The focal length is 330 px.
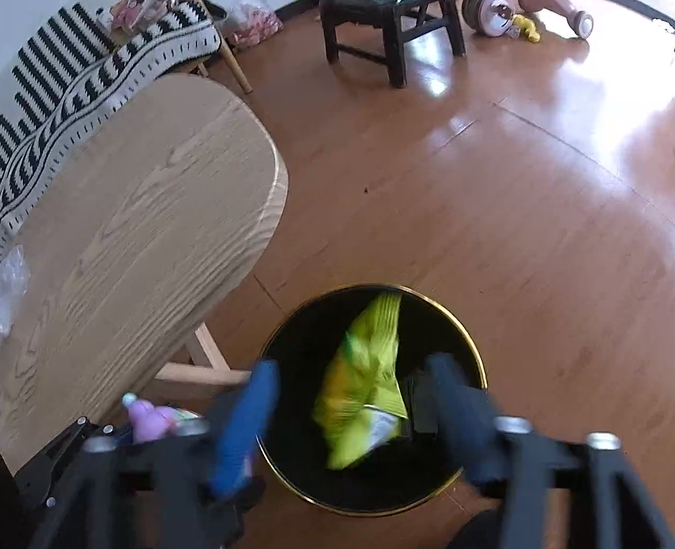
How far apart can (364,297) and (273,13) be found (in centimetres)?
197.5

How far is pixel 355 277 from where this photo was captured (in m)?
0.67

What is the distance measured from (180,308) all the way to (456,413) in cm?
16.3

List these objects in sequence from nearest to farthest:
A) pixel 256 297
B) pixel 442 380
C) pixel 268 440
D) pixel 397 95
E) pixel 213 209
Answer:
1. pixel 442 380
2. pixel 213 209
3. pixel 268 440
4. pixel 256 297
5. pixel 397 95

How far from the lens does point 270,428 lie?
0.35m

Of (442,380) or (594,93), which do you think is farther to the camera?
(594,93)

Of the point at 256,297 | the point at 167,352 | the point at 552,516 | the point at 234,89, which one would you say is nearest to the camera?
the point at 167,352

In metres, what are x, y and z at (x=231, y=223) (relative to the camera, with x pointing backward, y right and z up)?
(-0.198, -0.067, 0.032)

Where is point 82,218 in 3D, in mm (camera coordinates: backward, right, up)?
(-286, -292, 66)

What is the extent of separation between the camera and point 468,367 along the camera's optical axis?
30.8 centimetres

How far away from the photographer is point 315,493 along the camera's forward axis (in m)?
0.28

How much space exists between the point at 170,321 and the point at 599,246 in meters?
0.77

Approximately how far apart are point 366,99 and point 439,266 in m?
0.64

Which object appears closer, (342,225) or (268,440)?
(268,440)

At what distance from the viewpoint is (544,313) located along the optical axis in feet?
1.74

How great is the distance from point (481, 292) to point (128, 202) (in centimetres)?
58.4

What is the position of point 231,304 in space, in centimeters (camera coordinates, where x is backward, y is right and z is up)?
(-72.2, -24.3, -6.8)

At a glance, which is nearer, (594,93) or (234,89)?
(594,93)

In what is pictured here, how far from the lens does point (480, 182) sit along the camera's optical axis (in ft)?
2.27

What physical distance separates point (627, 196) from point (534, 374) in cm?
54.4

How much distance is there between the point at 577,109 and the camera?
724mm

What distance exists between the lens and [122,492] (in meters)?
0.06

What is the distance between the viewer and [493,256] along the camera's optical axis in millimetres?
609
